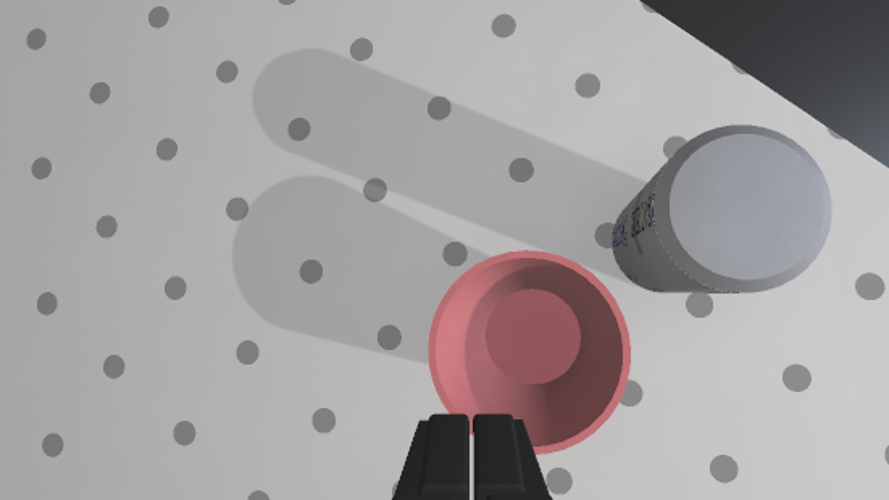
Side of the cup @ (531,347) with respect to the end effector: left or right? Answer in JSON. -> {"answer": "right"}
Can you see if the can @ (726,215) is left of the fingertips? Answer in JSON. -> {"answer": false}
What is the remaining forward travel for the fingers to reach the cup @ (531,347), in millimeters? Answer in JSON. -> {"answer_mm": 182}
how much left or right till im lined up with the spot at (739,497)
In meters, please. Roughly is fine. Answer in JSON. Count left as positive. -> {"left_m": -0.14}
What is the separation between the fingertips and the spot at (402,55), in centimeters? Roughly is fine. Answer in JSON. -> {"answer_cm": 26}
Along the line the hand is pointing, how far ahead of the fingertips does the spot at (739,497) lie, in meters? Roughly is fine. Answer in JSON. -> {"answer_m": 0.15}
